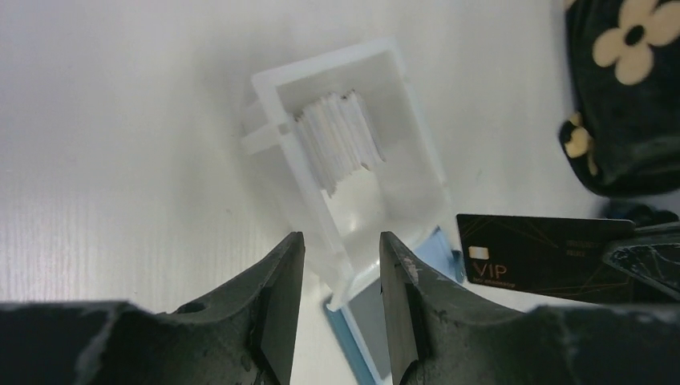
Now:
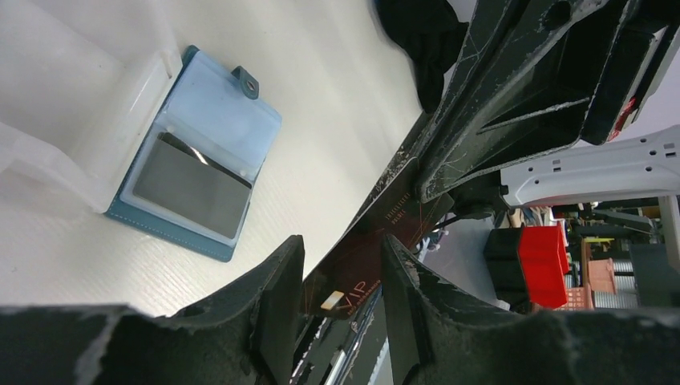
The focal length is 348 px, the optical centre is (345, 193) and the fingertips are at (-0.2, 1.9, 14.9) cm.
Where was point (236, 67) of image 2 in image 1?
[455, 249]
